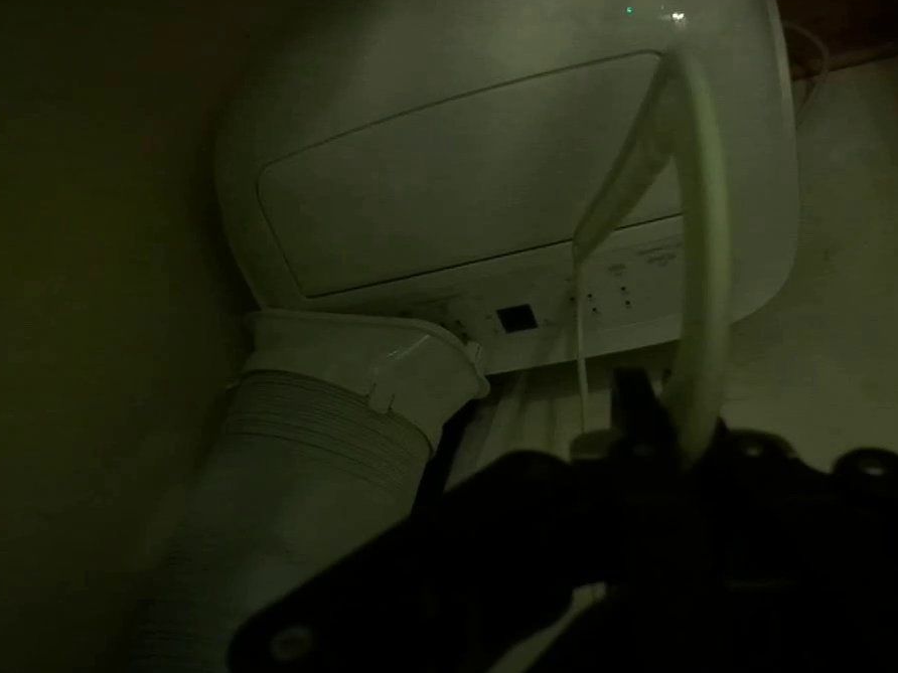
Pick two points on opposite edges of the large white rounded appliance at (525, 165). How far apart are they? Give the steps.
Physical size ≈ 40.4 cm
Edge pixels: (215, 165), (795, 165)
Size in the image = 795 - 215 = 580 px
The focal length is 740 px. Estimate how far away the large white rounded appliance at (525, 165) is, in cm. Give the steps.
Distance from the camera = focal length · physical size / size in the image = 740 · 40.4 / 580 = 51.5 cm
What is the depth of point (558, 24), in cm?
44.5
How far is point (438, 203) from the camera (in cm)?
49.8
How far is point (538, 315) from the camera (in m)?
0.539
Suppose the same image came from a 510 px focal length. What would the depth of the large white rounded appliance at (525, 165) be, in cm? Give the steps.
Distance from the camera = focal length · physical size / size in the image = 510 · 40.4 / 580 = 35.5 cm
